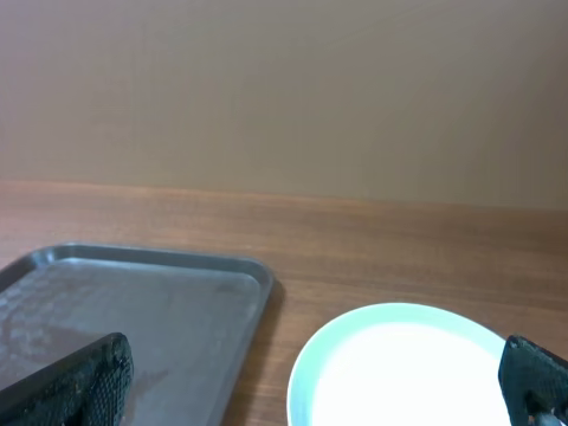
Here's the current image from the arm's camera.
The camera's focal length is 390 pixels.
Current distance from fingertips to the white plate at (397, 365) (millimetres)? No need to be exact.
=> 242 millimetres.
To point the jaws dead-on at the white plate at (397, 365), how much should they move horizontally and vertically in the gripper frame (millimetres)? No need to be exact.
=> 64 millimetres to the right; 170 millimetres down.
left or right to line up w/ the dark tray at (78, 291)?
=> Left.
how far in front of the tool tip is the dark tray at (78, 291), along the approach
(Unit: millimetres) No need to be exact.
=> 255 millimetres.
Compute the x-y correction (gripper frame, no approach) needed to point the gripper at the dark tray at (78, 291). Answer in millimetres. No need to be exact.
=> 251 millimetres to the left; 171 millimetres down.
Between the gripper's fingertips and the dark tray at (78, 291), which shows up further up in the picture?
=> The dark tray at (78, 291).
